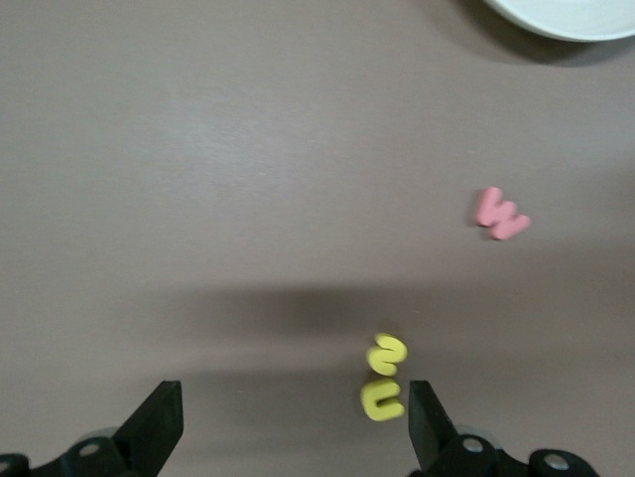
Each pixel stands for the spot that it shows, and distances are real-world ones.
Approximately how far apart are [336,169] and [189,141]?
0.090m

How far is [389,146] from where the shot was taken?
0.242 metres

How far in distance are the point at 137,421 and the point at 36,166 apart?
178mm

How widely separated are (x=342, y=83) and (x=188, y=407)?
22.2 centimetres

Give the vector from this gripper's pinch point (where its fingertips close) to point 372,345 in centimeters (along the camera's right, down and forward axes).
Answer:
(4.4, 0.4, 8.5)

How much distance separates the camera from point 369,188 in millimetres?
242

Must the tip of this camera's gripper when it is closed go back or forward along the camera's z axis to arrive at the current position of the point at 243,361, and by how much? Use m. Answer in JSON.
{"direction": "forward", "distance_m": 0.076}

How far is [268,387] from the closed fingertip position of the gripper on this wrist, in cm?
8.7

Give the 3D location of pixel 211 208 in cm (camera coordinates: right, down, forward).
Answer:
(-6.6, -2.1, 23.2)

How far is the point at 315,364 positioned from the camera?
246 millimetres

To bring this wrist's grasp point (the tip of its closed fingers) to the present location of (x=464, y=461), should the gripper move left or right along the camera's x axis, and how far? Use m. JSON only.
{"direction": "right", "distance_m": 0.047}

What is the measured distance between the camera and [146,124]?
0.737 feet

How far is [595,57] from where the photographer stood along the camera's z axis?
0.252 meters

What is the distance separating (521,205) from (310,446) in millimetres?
211

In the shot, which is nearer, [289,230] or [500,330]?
[289,230]

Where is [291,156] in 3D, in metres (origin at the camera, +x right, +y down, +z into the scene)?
(-0.018, -0.053, 0.235)

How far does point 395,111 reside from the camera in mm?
241

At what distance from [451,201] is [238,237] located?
0.452 ft

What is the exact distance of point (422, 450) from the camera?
128mm

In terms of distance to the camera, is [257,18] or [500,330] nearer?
[257,18]

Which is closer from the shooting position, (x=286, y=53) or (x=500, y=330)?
(x=286, y=53)

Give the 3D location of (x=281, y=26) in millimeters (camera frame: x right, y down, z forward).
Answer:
(-24, -130, 229)

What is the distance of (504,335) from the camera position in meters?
0.259

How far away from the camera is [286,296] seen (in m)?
0.241

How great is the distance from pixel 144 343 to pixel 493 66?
11.03 inches
